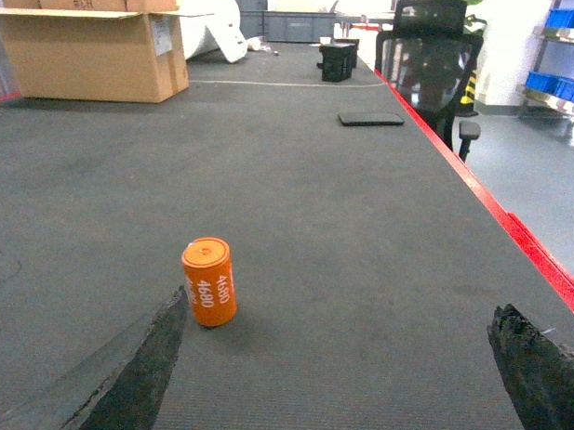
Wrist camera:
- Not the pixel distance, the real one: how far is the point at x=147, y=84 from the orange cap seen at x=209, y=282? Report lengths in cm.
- 97 centimetres
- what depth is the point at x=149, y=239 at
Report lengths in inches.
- 20 inches
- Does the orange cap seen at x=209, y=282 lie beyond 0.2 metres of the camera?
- yep
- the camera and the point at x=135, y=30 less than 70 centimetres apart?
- nope
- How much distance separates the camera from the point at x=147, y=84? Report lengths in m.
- 1.13 metres
